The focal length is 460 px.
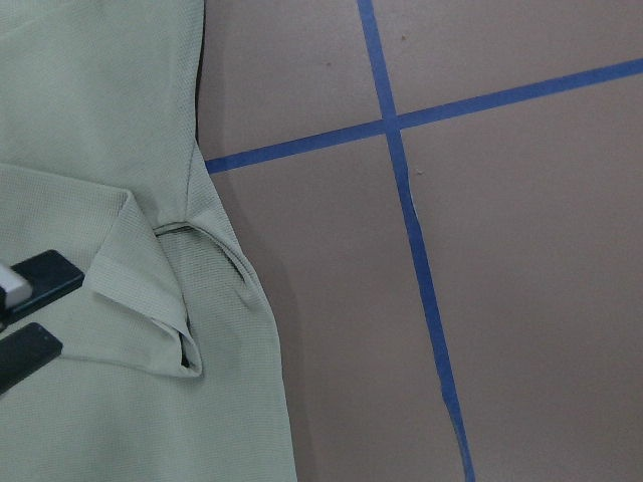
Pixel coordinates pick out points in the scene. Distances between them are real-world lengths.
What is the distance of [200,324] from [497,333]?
0.675 feet

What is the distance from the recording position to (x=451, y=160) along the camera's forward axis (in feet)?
1.054

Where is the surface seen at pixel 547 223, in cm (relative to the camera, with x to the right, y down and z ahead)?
(15.2, -1.1, 31.5)

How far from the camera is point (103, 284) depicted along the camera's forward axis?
1.064ft

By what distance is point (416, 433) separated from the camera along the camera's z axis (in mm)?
317

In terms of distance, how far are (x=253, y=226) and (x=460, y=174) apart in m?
0.149

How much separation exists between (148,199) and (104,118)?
0.226 ft

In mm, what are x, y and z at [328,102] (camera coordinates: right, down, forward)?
(4, -97, 329)

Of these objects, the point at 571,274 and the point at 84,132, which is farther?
the point at 84,132

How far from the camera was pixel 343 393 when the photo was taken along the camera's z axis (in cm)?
32.1

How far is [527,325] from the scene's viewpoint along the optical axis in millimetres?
314

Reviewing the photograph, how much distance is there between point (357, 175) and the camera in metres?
0.326

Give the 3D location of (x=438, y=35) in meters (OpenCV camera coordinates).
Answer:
(0.081, -0.143, 0.325)

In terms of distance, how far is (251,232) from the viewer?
0.329m

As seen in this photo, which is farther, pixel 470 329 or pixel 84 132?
pixel 84 132

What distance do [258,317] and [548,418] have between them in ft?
0.677

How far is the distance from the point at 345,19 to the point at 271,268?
184 mm

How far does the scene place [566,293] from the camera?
0.313 m

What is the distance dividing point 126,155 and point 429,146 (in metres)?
0.215

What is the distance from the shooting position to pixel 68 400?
334 millimetres
